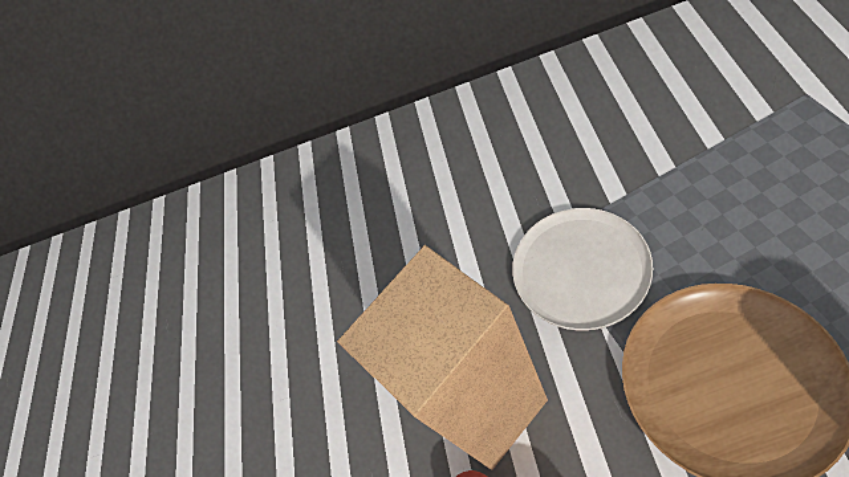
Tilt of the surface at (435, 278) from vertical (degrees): 90
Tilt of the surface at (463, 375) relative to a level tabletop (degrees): 90
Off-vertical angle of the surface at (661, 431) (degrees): 64
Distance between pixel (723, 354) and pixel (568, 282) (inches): 6
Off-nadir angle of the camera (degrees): 34
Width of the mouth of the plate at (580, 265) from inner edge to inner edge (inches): 5
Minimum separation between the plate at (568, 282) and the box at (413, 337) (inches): 2
